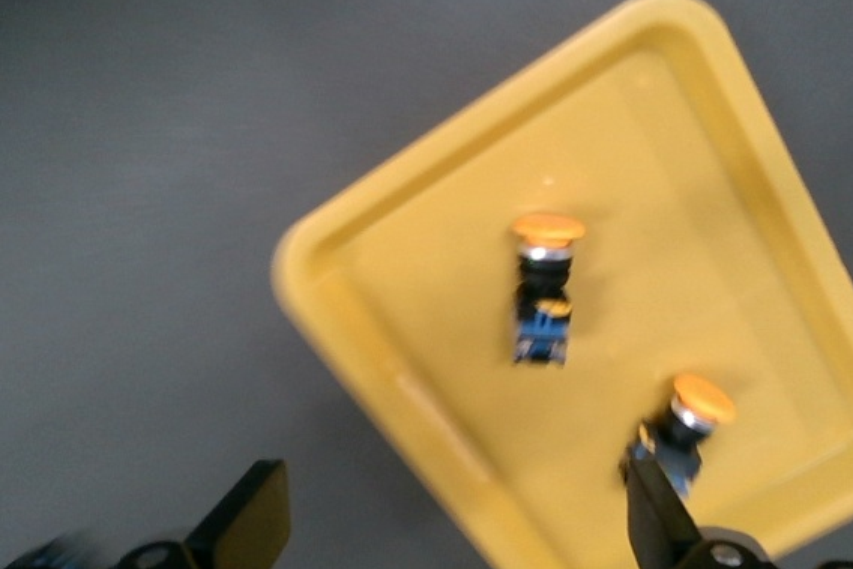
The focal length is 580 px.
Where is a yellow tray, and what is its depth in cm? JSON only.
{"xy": [638, 131], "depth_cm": 31.8}
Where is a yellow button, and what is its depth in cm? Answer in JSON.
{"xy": [699, 394], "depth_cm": 33.9}
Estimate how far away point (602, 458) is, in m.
0.377
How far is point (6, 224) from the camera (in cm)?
33.0
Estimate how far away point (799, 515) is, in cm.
36.3
